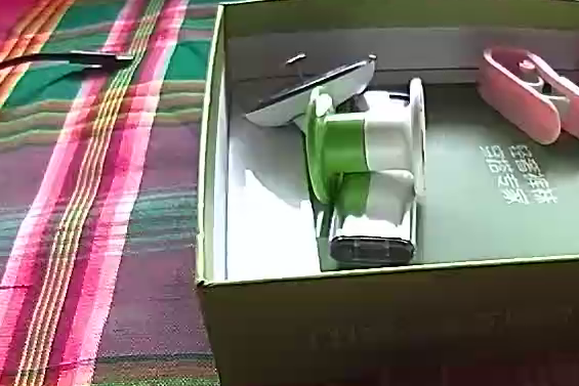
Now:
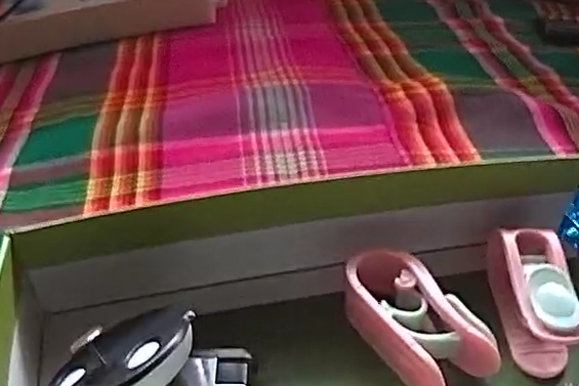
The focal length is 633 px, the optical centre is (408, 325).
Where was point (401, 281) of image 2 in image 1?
[524, 64]
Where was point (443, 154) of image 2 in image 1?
hidden
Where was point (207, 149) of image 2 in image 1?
hidden
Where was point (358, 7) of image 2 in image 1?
out of view
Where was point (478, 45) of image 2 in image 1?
out of view
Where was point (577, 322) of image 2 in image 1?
out of view
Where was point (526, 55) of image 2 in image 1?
out of view
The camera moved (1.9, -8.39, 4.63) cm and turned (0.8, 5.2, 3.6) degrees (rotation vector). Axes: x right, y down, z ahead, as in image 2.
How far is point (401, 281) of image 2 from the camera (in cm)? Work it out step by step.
Match in image 1: (524, 64)
Lens distortion: too large to triangulate
Estimated depth ≈ 17.6 cm
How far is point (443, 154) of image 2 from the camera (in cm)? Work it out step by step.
Match in image 1: hidden, so can't triangulate
Estimated depth ≈ 25.6 cm
